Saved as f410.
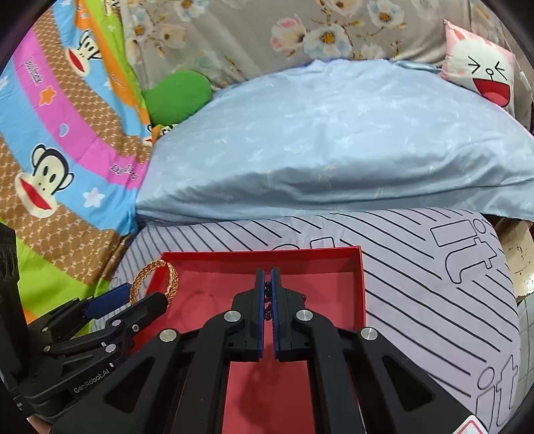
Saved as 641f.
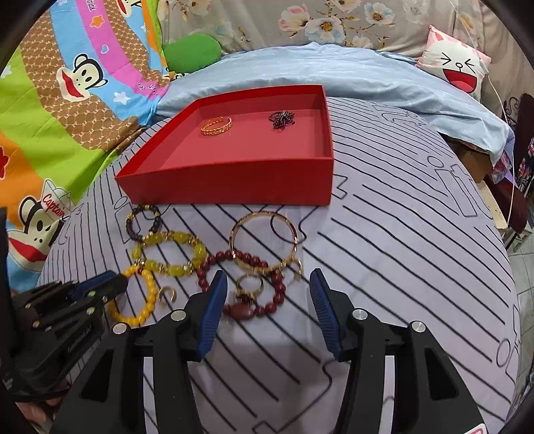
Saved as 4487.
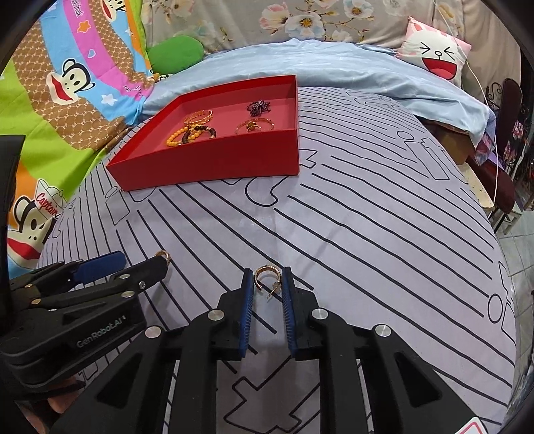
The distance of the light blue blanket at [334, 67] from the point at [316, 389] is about 624 mm.
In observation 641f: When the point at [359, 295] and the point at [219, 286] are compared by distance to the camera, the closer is the point at [219, 286].
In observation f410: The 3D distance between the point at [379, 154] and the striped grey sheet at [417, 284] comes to 197 mm.
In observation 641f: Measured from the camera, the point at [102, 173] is 339 mm away.
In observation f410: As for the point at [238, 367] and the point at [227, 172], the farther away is the point at [227, 172].
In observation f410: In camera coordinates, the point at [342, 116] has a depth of 373 mm.
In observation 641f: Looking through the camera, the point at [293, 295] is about 138 mm away.
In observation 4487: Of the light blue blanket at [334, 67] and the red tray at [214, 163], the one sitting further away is the light blue blanket.
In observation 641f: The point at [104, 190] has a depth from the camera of 286 mm.
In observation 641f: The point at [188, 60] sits 782 mm from the camera.
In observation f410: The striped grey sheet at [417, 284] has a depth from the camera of 167 mm.
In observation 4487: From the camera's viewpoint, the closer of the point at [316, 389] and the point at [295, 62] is the point at [316, 389].
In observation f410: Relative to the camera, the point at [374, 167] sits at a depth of 270 mm.
